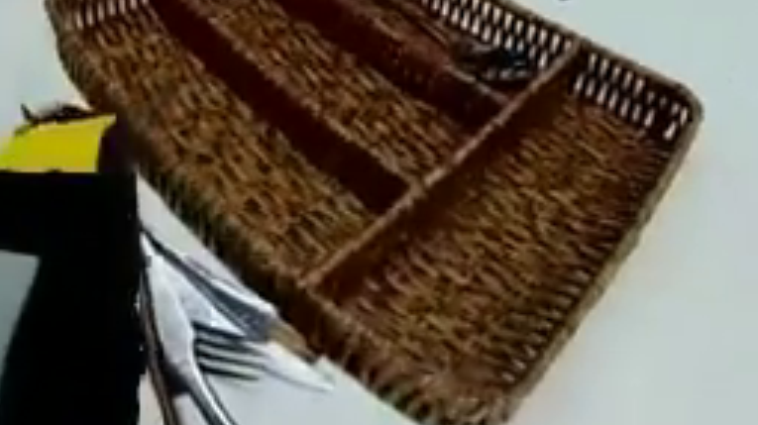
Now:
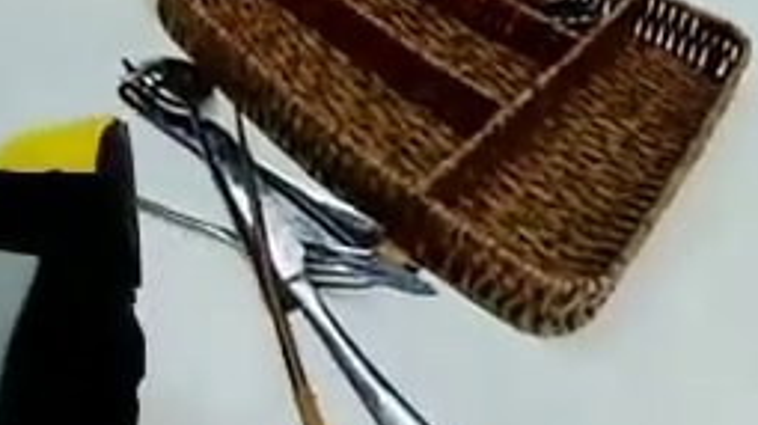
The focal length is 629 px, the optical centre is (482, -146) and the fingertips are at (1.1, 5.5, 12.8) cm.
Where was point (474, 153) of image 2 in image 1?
[377, 236]
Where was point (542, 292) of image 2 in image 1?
[444, 402]
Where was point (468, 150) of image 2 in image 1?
[367, 236]
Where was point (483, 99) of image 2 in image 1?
[391, 175]
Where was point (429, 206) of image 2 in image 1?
[319, 303]
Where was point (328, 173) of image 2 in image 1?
[221, 247]
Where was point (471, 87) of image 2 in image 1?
[379, 159]
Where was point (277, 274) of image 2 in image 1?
[164, 356]
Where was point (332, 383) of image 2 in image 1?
out of view
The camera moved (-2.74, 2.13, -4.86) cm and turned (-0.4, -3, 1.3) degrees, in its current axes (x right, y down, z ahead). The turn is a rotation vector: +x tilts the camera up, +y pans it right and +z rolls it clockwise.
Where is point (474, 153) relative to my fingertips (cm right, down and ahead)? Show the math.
In image 1: (377, 236)
Lens distortion: too large to triangulate
Estimated depth ≈ 29.5 cm
Right of the camera ≈ -0.4 cm
Down from the camera ≈ 15.3 cm
From the fingertips = (right, down, depth) - fingertips = (-0.4, 15.3, 29.5) - (1.1, 5.5, 12.8) = (-1.5, 9.8, 16.7) cm
Between the fingers? no
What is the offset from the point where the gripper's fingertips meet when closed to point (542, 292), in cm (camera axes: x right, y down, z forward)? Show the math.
In image 1: (444, 402)
Lens distortion: too large to triangulate
Estimated depth ≈ 22.4 cm
Right of the camera ≈ 2.6 cm
Down from the camera ≈ 19.1 cm
From the fingertips = (right, down, depth) - fingertips = (2.6, 19.1, 22.4) - (1.1, 5.5, 12.8) = (1.5, 13.6, 9.6) cm
Between the fingers? no
